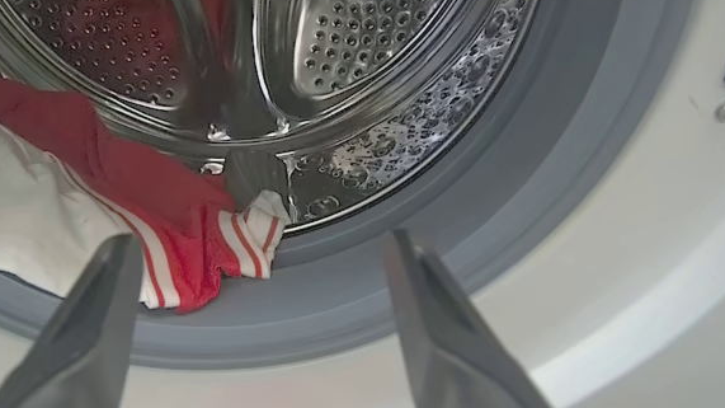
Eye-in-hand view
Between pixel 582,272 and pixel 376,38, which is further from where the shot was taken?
pixel 376,38

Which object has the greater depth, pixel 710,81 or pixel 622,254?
pixel 622,254

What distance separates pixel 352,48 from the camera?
563 millimeters

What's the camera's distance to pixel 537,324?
299 millimeters

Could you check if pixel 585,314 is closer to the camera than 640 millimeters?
yes

